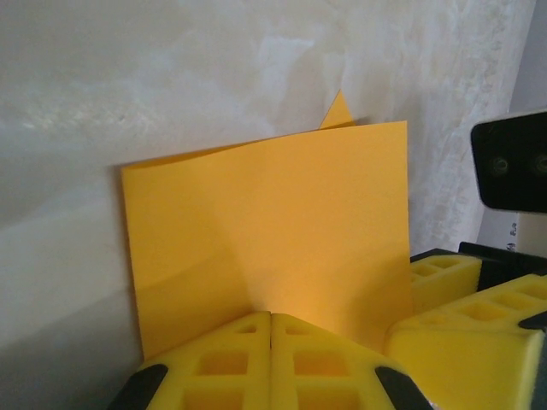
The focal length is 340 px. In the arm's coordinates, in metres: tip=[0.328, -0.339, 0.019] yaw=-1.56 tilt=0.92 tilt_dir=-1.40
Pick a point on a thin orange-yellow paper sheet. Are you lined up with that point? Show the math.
Thin orange-yellow paper sheet: pixel (289, 225)
Spot straight below the gripper: (258, 323)
Error right in the image: about 0.008 m
Error up in the image: about 0.028 m
Image right, in the arm's axes = (cos(yaw), sin(yaw)) = (cos(-1.56), sin(-1.56)) = (0.011, -1.000)
Image up, in the arm's axes = (-sin(yaw), cos(yaw)) = (1.000, 0.011)
Move = error right * image right + error up * image up = 0.008 * (0.011, -1.000) + 0.028 * (1.000, 0.011) = (0.028, -0.008) m
Goal = tip + move = (0.328, -0.339) + (0.028, -0.008) = (0.356, -0.347) m
Distance to move = sqrt(0.028^2 + (-0.008)^2) = 0.029 m
Lined up (within 0.02 m)? 0.029 >= 0.02, so no
